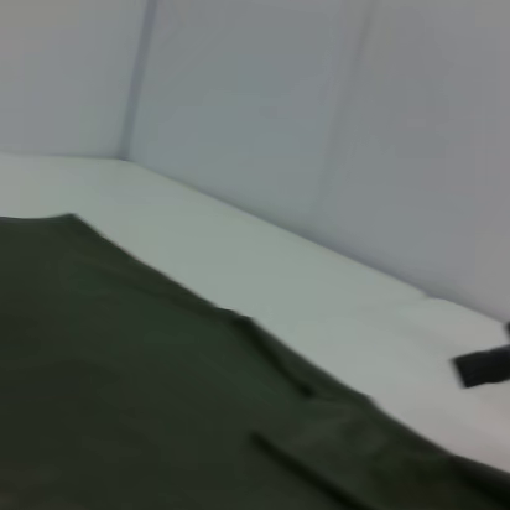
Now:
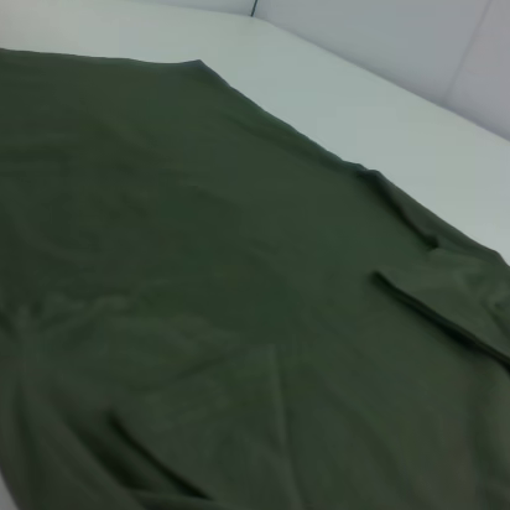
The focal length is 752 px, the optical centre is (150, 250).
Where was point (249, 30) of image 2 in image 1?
[119, 175]
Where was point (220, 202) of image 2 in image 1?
[98, 370]
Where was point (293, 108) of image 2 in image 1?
[167, 254]
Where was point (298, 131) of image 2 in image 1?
[172, 281]
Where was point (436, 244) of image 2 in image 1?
[310, 393]
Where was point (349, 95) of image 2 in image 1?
[219, 236]
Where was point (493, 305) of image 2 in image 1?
[369, 456]
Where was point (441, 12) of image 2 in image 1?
[294, 154]
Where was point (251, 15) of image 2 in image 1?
[122, 158]
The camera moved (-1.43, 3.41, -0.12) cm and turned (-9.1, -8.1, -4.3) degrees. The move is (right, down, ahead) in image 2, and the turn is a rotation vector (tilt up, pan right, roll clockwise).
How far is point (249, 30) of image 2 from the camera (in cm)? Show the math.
Same point in image 1: (119, 175)
Lens distortion: small
With the camera's turn undone = (119, 175) rotated by (9.1, 8.1, 4.3) degrees = (237, 52)
Disparity in y = 52 - 30 = 22 px
Pixels from centre = 52 - 250 = -198 px
Depth = (focal length * move down - pixels from centre * move ahead) / disparity = (752 * 3.41 - (-198) * (-0.12)) / 22 = (2564.32 - 23.76) / 22 = 2540.56 / 22 = 115.5 cm
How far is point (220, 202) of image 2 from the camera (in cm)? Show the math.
Same point in image 1: (98, 370)
Lens distortion: small
With the camera's turn undone = (98, 370) rotated by (9.1, 8.1, 4.3) degrees = (200, 249)
Disparity in y = 249 - 202 = 47 px
Pixels from centre = 249 - 250 = -1 px
Depth = (focal length * move down - pixels from centre * move ahead) / disparity = (752 * 3.41 - (-1) * (-0.12)) / 47 = (2564.32 - 0.12) / 47 = 2564.2 / 47 = 54.6 cm
